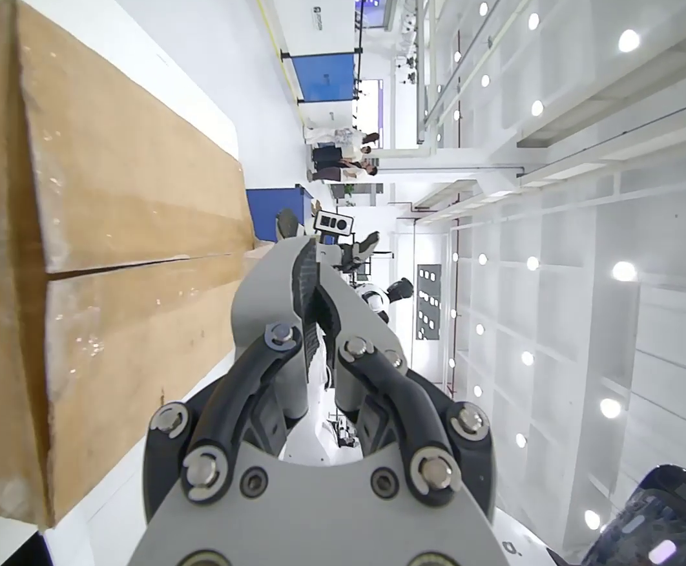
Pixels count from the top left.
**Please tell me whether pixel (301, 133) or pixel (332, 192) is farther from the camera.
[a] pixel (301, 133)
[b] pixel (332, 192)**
[b]

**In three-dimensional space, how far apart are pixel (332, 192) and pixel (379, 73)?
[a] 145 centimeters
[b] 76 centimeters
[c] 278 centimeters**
[c]

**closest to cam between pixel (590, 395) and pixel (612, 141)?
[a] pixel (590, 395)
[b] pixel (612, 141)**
[b]

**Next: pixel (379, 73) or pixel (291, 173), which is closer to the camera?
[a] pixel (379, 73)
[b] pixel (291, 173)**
[b]

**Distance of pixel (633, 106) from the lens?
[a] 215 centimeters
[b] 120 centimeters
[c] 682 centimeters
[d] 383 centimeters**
[d]

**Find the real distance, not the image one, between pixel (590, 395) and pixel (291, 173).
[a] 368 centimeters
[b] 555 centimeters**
[b]

